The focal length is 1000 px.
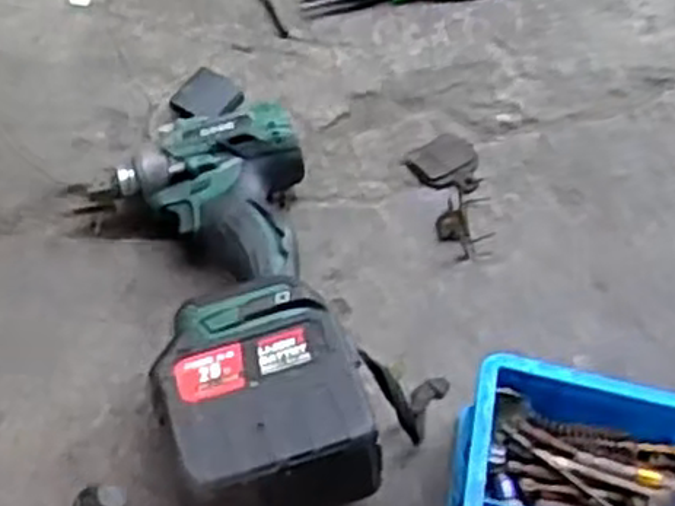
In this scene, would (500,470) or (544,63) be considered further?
(544,63)

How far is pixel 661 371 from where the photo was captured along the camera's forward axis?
66.1 centimetres

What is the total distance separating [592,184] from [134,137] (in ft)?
1.100

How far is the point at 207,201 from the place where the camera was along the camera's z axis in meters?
0.654

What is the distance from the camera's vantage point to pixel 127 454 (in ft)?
1.915

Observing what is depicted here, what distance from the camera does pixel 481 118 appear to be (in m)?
0.777

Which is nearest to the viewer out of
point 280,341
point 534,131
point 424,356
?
point 280,341

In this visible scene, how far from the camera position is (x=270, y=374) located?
1.789ft

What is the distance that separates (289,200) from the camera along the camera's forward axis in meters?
0.708

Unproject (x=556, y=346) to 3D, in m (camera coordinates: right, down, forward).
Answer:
(0.146, 0.062, 0.673)

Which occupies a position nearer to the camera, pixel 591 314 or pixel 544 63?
pixel 591 314

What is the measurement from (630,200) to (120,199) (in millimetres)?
363

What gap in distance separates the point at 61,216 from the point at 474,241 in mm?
291

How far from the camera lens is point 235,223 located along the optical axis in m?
0.631

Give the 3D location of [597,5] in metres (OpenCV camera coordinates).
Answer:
(0.217, -0.207, 0.843)

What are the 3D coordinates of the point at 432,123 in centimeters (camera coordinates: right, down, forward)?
(7.2, -9.9, 76.1)

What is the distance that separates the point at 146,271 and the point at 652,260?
34.9 centimetres

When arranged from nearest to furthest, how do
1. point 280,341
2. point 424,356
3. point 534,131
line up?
point 280,341 → point 424,356 → point 534,131

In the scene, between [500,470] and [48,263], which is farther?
[48,263]

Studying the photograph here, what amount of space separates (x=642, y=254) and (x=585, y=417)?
0.160 metres

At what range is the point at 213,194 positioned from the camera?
65.8cm

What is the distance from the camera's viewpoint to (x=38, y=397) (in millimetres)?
608

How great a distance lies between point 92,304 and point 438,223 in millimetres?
245
